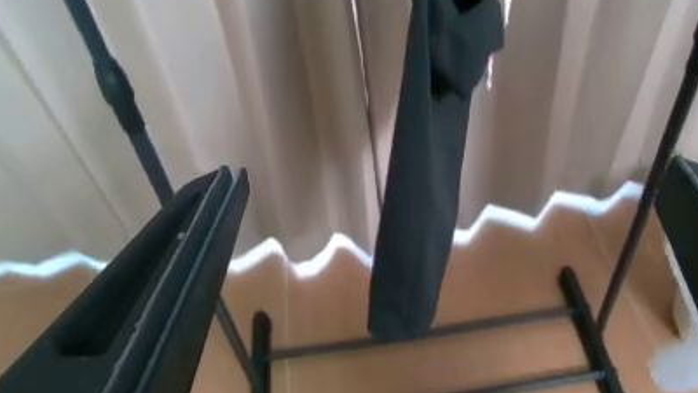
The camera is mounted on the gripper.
measured depth of the point at [18, 205]	136 cm
measured depth of the point at [494, 299]	138 cm
measured depth of the point at [281, 362]	134 cm
measured depth of the point at [264, 269]	152 cm
